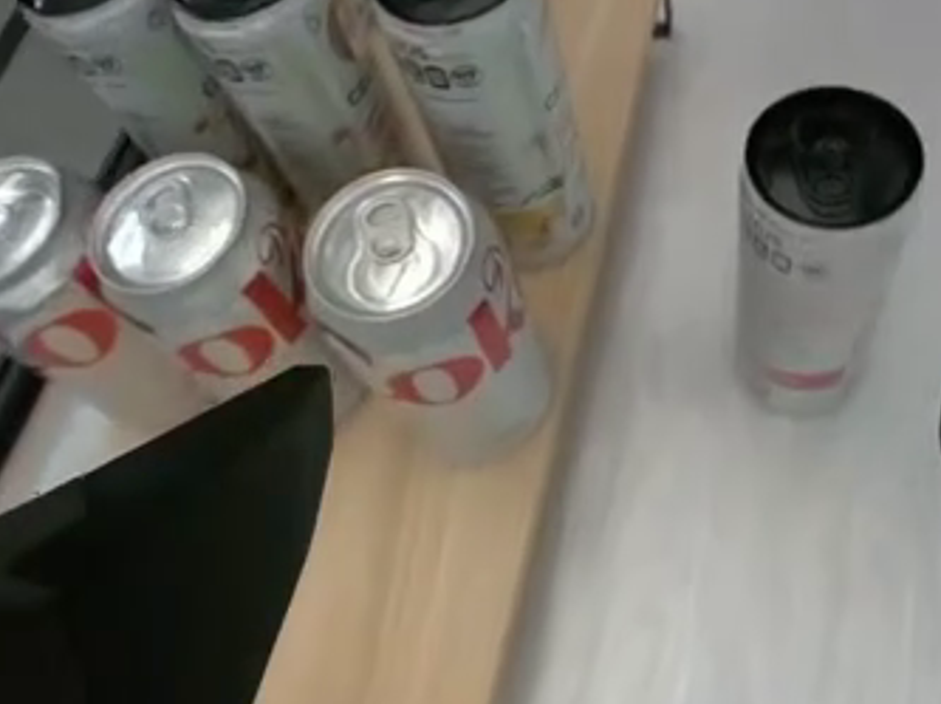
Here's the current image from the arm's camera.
For the next grasp on the board at (538, 436), shift left or shift right?
A) right B) left
Answer: B
Along the approach vector, what's the offset from the TCP to the board at (538, 436)?
A) 45.6 cm B) 22.2 cm
Answer: B
